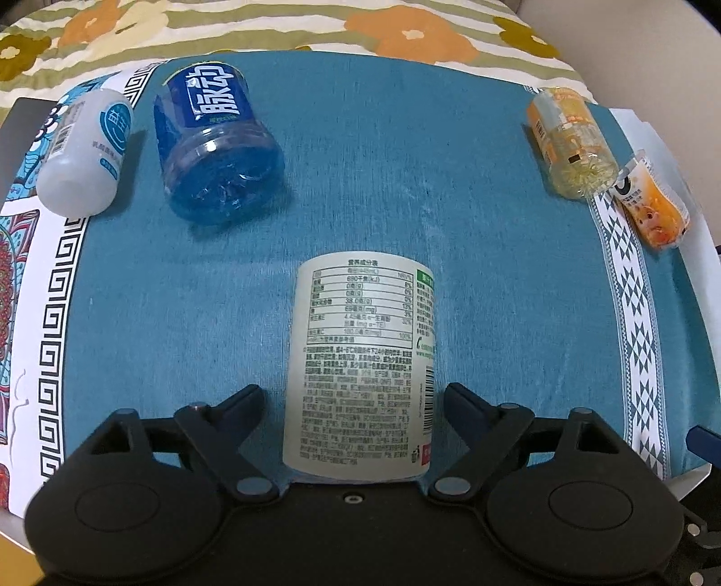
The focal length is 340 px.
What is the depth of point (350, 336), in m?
0.116
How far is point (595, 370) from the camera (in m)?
0.194
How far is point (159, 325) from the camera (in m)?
0.167
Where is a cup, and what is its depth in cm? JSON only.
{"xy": [361, 370], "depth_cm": 11.4}
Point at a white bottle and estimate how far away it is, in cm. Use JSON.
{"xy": [86, 153], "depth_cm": 13.3}
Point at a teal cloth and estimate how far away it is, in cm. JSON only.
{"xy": [361, 158], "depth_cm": 20.8}
